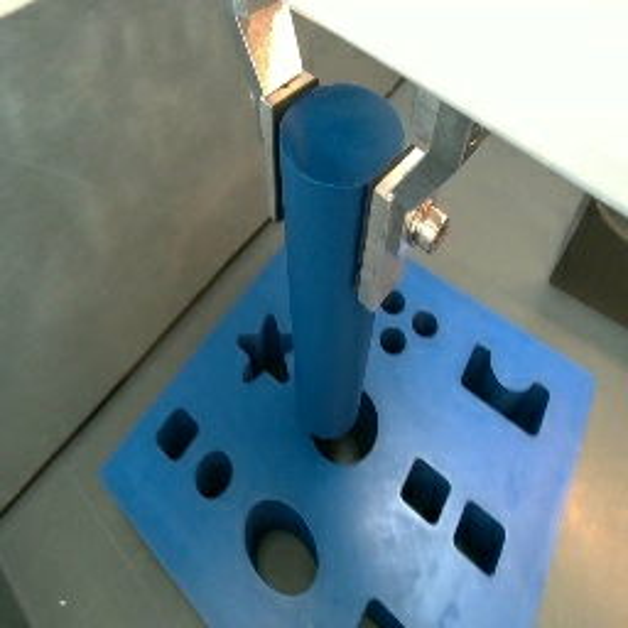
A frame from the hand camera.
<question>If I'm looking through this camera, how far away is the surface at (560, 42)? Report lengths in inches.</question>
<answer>2.5 inches</answer>
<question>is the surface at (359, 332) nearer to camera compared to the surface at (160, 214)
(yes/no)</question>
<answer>yes</answer>
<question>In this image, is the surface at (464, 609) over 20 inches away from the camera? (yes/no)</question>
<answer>no</answer>
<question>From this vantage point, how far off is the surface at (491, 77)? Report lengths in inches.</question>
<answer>2.8 inches</answer>
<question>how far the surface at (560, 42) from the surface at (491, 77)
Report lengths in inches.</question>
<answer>0.4 inches</answer>
